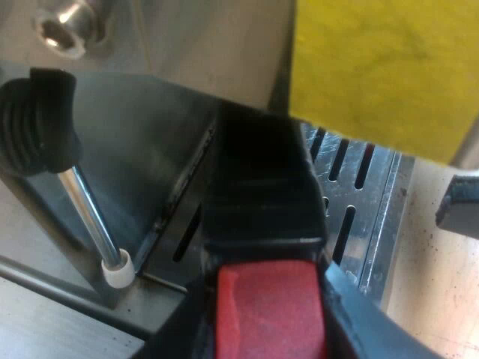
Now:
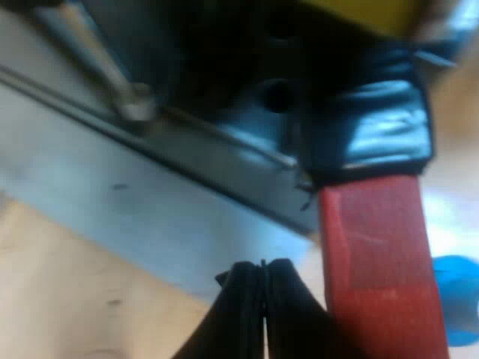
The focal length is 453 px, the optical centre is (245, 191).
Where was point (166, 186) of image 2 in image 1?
out of view
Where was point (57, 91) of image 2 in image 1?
[26, 270]
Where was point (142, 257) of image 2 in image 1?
out of view
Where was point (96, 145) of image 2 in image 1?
[65, 324]
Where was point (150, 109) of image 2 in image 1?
[132, 278]
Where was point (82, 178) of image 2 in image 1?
out of view
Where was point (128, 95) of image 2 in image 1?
[113, 263]
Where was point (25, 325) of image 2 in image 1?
out of view
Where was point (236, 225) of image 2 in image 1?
out of view
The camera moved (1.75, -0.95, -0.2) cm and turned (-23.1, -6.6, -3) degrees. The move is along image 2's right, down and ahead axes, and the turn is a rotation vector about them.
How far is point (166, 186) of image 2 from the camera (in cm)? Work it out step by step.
In image 1: out of view, so can't triangulate
Estimated depth ≈ 24.0 cm
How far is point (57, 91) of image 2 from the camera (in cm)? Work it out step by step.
In image 1: (26, 270)
Lens distortion: small
Without the rotation = (26, 270) rotated by (23.1, 6.6, 3) degrees = (86, 75)
Disparity in x = 86 − 57 = 29 px
Pixels from centre = 86 − 245 = -159 px
Depth = (focal length × move right − pixels from centre × move ahead) ÷ disparity = (453 × 1.75 − (-159) × (-0.2)) ÷ 29 = (792.75 − 31.8) ÷ 29 = 760.95 ÷ 29 = 26.2 cm
